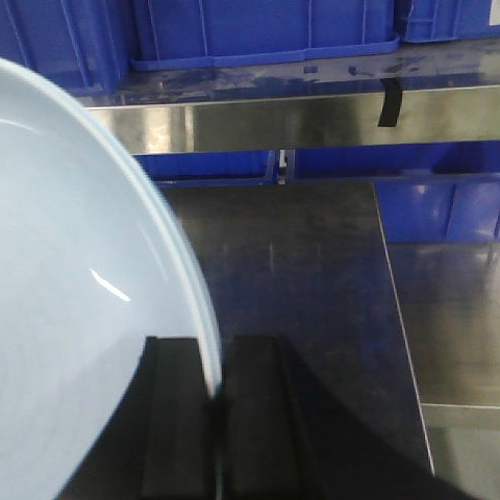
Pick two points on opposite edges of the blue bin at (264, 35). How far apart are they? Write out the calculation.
Actual span: about 33.5 cm
Endpoints: (139, 35), (395, 35)
Span in the image = 395 - 139 = 256 px
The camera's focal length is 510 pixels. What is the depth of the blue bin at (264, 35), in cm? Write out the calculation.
Depth = focal length * actual span / span in the image = 510 * 33.5 / 256 = 66.7 cm
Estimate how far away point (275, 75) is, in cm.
62.0
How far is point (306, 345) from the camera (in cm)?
38.7
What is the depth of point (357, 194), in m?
0.554
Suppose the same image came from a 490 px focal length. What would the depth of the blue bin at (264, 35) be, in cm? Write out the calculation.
Depth = focal length * actual span / span in the image = 490 * 33.5 / 256 = 64.1 cm
